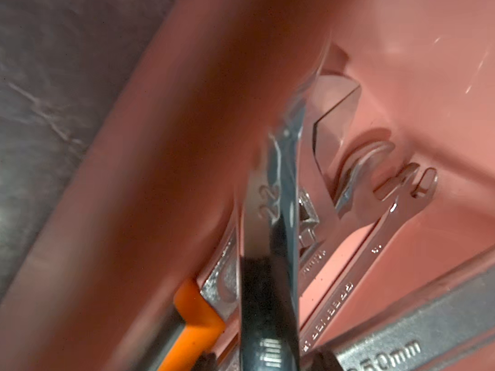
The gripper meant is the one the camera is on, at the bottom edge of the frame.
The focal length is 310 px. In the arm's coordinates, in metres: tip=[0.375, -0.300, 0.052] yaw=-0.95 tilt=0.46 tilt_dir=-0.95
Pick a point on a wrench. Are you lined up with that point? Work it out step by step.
Wrench: at (412, 200)
Spot straight below the gripper: (264, 365)
Gap right in the picture ≈ 0.090 m
Gap up in the picture ≈ 0.021 m
Picture right, in the arm's axes = (cos(yaw), sin(yaw)) = (cos(-0.95), sin(-0.95)) = (0.582, -0.813)
Picture up, in the arm's axes = (-sin(yaw), cos(yaw)) = (0.813, 0.582)
Move = gap right × picture right + gap up × picture up = 0.090 × (0.582, -0.813) + 0.021 × (0.813, 0.582) = (0.069, -0.061) m
Goal = tip + move = (0.375, -0.300) + (0.069, -0.061) = (0.444, -0.361) m
Distance to move = √(0.069² + (-0.061)²) = 0.092 m
Lined up (within 0.02 m)? 0.092 ≥ 0.02, so no
